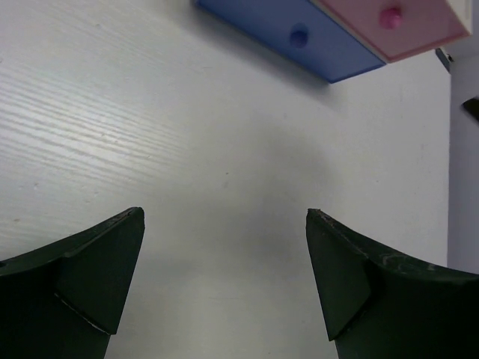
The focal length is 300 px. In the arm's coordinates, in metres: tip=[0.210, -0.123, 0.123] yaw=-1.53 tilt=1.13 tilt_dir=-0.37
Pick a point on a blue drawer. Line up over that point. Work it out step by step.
Blue drawer: pixel (293, 28)
Where the gripper would land: (137, 213)
Error right in the image ≈ 0.139 m
Error up in the image ≈ 0.191 m
Image right, in the arm's axes = (cos(yaw), sin(yaw)) = (cos(-1.53), sin(-1.53)) = (0.041, -0.999)
Image up, in the arm's axes = (-sin(yaw), cos(yaw)) = (0.999, 0.041)
Move = error right × image right + error up × image up = 0.139 × (0.041, -0.999) + 0.191 × (0.999, 0.041) = (0.197, -0.131) m
Goal = tip + move = (0.210, -0.123) + (0.197, -0.131) = (0.407, -0.254) m
Distance to move = √(0.197² + (-0.131)²) = 0.237 m
Lined up before the move (within 0.02 m)? 0.237 ≥ 0.02, so no
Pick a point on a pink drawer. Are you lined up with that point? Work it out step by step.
Pink drawer: pixel (400, 29)
Where the gripper would land: (137, 213)
Error right in the image ≈ 0.207 m
Error up in the image ≈ 0.180 m
Image right, in the arm's axes = (cos(yaw), sin(yaw)) = (cos(-1.53), sin(-1.53)) = (0.041, -0.999)
Image up, in the arm's axes = (-sin(yaw), cos(yaw)) = (0.999, 0.041)
Move = error right × image right + error up × image up = 0.207 × (0.041, -0.999) + 0.180 × (0.999, 0.041) = (0.188, -0.199) m
Goal = tip + move = (0.210, -0.123) + (0.188, -0.199) = (0.398, -0.322) m
Distance to move = √(0.188² + (-0.199)²) = 0.274 m
Lined up (within 0.02 m)? 0.274 ≥ 0.02, so no
